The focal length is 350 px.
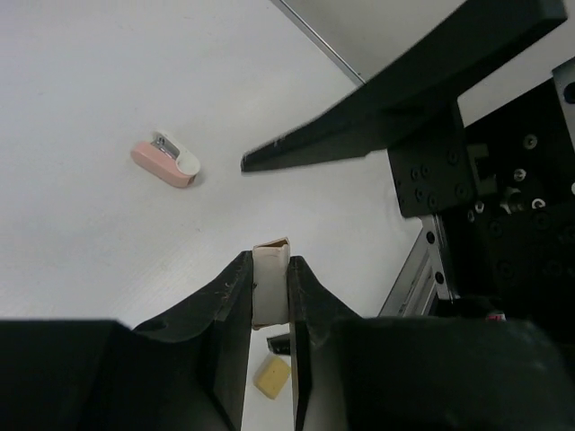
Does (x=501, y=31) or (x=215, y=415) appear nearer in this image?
(x=215, y=415)

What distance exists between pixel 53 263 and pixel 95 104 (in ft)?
0.578

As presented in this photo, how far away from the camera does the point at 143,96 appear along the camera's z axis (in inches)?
15.71

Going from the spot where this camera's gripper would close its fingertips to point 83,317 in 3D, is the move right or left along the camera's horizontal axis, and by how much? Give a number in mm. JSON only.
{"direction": "left", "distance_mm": 159}

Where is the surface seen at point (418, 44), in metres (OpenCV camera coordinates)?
(0.046, -0.060, 0.118)

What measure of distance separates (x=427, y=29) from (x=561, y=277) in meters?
0.623

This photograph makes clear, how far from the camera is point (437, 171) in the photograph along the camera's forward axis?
0.494 feet

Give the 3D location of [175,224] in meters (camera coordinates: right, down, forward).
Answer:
(-0.109, 0.004, 0.354)

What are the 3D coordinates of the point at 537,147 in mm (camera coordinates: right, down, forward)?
(91, -26, 124)

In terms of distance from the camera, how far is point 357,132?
13.6 cm

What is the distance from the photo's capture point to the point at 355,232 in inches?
18.16

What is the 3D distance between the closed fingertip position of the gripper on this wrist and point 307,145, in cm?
5.0

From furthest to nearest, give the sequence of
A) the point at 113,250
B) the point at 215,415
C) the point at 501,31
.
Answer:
the point at 113,250 → the point at 501,31 → the point at 215,415

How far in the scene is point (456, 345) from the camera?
3.3cm

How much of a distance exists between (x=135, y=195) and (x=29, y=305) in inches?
5.12

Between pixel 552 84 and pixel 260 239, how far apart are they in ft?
1.002

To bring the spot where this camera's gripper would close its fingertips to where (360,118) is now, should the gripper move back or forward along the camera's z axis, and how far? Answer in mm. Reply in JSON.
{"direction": "back", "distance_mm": 21}

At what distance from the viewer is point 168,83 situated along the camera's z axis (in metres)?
0.422

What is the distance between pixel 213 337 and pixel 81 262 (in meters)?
0.286

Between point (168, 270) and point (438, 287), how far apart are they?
246mm

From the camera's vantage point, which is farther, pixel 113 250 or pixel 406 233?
pixel 406 233

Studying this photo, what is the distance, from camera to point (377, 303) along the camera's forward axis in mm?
430

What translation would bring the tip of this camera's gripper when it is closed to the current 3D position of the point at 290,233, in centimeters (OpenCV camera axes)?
(1.3, -0.2, 26.4)

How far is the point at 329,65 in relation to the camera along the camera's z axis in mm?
591

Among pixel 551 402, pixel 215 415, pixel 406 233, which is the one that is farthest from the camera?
pixel 406 233

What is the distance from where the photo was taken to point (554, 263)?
11.0 cm

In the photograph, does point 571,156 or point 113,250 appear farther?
point 113,250
